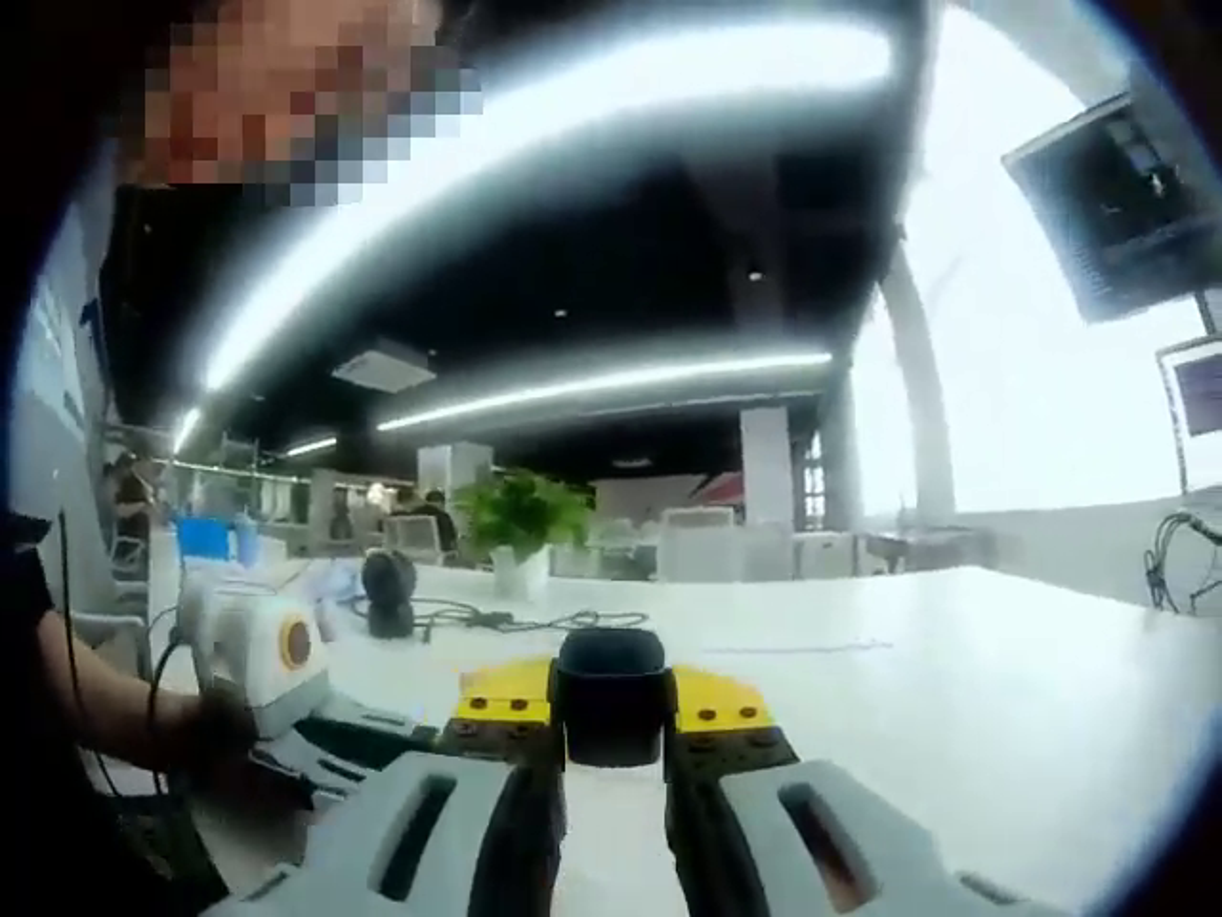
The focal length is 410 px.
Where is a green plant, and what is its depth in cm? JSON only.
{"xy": [520, 511], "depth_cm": 89.3}
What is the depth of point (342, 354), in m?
3.130
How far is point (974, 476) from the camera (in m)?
1.426
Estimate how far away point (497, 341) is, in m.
3.431
